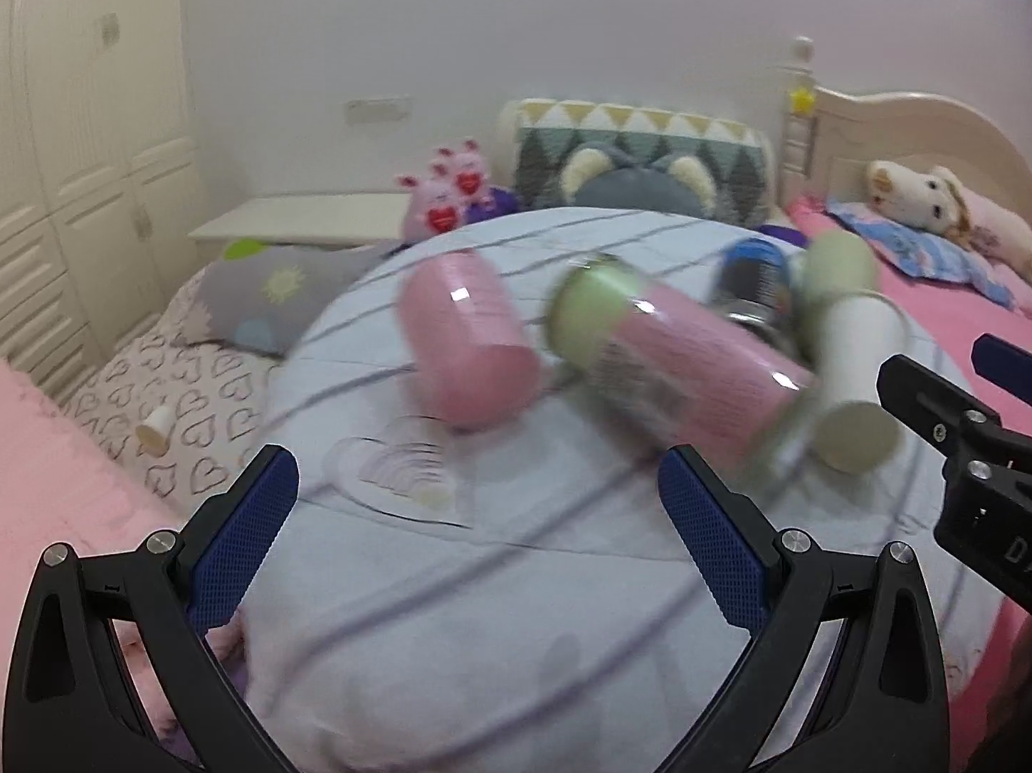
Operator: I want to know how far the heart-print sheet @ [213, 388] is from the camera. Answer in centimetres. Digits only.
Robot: 87.6
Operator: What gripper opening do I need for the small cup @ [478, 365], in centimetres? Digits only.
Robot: 5.2
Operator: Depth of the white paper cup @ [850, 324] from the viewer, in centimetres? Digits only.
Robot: 17.9
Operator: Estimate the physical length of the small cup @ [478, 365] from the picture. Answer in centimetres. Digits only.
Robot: 8.9
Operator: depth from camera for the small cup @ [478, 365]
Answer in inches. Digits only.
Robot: 7.3
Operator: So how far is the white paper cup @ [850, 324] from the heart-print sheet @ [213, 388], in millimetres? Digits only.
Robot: 1081
